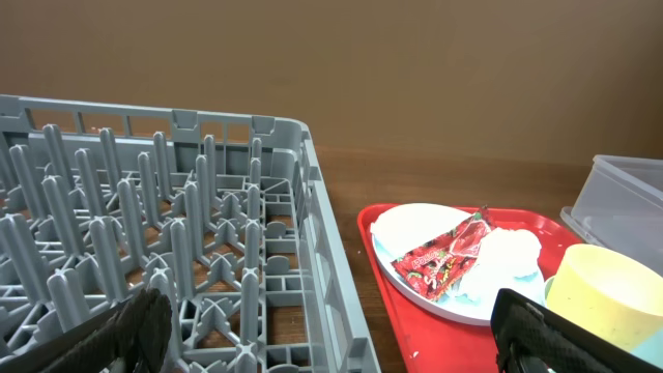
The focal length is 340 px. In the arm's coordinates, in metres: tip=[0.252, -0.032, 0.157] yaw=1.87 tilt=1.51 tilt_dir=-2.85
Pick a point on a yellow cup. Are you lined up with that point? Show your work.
Yellow cup: pixel (607, 295)
Spot straight below the gripper: below the image
Error right in the image: about 0.217 m
Error up in the image: about 0.106 m
Image right, in the arm's axes = (cos(yaw), sin(yaw)) = (cos(1.87), sin(1.87)) = (-0.295, 0.956)
Image up, in the arm's axes = (-sin(yaw), cos(yaw)) = (-0.956, -0.295)
Move = error right * image right + error up * image up = 0.217 * (-0.295, 0.956) + 0.106 * (-0.956, -0.295) = (-0.165, 0.176) m
Goal = tip + move = (0.252, -0.032) + (-0.165, 0.176) = (0.087, 0.144) m
Length of the move = sqrt((-0.165)^2 + 0.176^2) = 0.241 m
Lined up (within 0.02 m)? 0.241 >= 0.02, so no
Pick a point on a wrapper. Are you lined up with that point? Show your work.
Wrapper: pixel (445, 254)
Spot straight below the gripper: below the image
Error right in the image: about 0.141 m
Error up in the image: about 0.201 m
Image right, in the arm's axes = (cos(yaw), sin(yaw)) = (cos(1.87), sin(1.87)) = (-0.295, 0.956)
Image up, in the arm's axes = (-sin(yaw), cos(yaw)) = (-0.956, -0.295)
Move = error right * image right + error up * image up = 0.141 * (-0.295, 0.956) + 0.201 * (-0.956, -0.295) = (-0.234, 0.076) m
Goal = tip + move = (0.252, -0.032) + (-0.234, 0.076) = (0.018, 0.044) m
Length of the move = sqrt((-0.234)^2 + 0.076^2) = 0.246 m
Lined up (within 0.02 m)? 0.246 >= 0.02, so no
